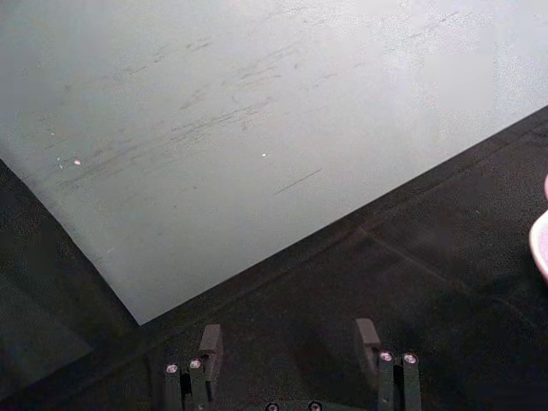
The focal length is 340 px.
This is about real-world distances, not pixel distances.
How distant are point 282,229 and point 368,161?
0.262 m

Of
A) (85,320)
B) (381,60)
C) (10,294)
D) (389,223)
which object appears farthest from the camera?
(381,60)

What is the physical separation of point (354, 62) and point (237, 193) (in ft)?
1.228

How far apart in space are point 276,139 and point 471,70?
0.539m

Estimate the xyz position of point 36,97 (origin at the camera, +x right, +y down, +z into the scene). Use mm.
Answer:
(-392, -170, 548)

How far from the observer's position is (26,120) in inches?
21.80

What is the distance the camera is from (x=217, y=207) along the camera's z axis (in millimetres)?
714

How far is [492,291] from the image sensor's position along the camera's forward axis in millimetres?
310

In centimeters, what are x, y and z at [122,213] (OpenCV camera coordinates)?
(-29.6, 2.5, 65.3)

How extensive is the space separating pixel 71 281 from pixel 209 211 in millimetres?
279

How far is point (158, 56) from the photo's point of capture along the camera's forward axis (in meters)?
0.588

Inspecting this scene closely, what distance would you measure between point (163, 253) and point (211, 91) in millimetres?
344

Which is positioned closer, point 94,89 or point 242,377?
point 242,377

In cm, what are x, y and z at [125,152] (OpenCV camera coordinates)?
(-27.7, -8.8, 62.0)

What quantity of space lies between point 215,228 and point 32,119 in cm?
37.8

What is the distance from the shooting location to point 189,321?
0.383m

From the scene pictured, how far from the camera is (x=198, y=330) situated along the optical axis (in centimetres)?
36.9

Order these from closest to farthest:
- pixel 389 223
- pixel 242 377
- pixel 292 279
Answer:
pixel 242 377, pixel 292 279, pixel 389 223

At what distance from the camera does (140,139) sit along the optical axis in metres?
0.622

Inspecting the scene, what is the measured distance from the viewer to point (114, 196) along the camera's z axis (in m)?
0.637

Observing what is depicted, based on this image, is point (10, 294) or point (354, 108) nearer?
point (10, 294)

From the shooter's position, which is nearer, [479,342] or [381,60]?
[479,342]

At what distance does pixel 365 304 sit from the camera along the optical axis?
33.6 centimetres
